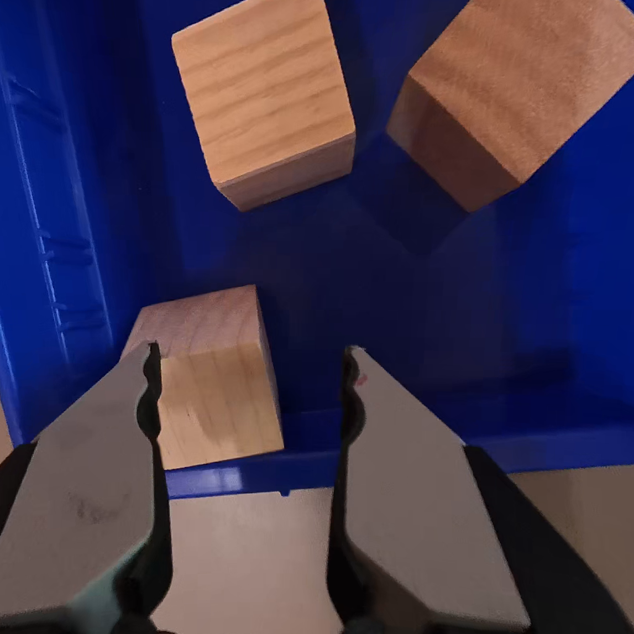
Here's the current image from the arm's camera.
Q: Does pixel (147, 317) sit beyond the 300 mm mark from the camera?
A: no
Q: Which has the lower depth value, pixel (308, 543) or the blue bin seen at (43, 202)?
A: the blue bin seen at (43, 202)
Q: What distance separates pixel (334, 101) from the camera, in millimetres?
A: roughly 159 mm
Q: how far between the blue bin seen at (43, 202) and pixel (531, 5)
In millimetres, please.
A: roughly 160 mm
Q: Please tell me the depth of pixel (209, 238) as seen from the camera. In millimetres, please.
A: roughly 211 mm
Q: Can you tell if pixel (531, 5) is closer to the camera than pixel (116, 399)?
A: no
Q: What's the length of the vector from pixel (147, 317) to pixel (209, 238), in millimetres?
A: roughly 50 mm
